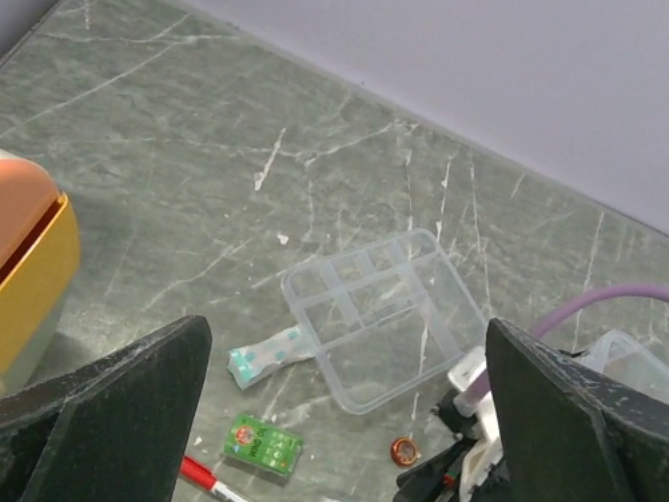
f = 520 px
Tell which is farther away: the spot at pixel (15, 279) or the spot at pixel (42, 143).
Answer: The spot at pixel (42, 143).
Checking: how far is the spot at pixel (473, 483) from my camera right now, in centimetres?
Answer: 29.2 cm.
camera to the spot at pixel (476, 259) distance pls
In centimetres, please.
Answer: 64.8 cm.
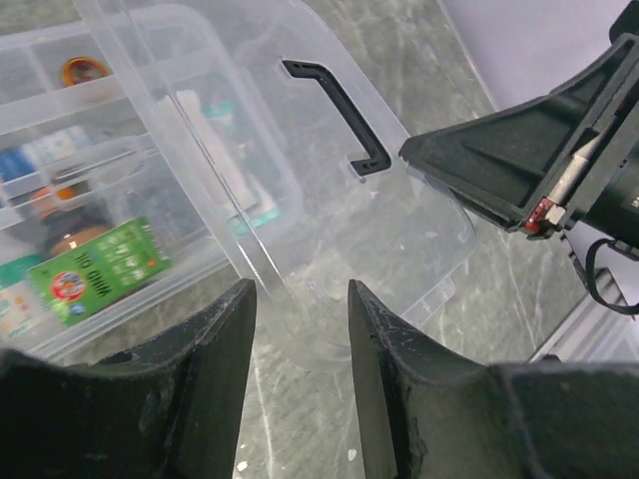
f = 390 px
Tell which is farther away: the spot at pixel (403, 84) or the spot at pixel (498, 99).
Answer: The spot at pixel (498, 99).
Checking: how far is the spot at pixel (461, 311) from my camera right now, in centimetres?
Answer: 46.0 cm.
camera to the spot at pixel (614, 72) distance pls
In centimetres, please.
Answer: 18.9 cm.
